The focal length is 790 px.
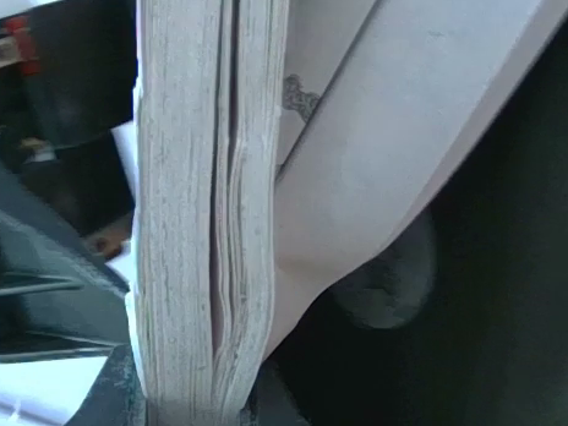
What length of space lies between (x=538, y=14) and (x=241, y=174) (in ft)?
0.185

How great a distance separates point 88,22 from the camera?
0.296 meters

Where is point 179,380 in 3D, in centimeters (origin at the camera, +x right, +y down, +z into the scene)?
(-1.4, 2.2, 10.4)

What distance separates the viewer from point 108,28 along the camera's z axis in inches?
11.89

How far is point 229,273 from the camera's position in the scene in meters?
0.102

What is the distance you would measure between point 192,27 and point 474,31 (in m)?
0.053

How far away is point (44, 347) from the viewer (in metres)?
0.242

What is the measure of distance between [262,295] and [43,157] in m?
0.211

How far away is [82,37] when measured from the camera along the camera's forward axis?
0.294 m

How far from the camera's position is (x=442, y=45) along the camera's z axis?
0.131 m

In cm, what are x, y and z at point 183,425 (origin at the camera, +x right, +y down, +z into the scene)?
(-1.4, 2.9, 10.4)

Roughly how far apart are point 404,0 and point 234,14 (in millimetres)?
45

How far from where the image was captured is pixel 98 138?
31.2 cm

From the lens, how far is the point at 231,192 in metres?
0.100

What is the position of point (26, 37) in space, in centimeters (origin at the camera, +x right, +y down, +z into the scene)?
(-9.2, -6.3, 28.0)

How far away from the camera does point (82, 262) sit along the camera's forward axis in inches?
8.78
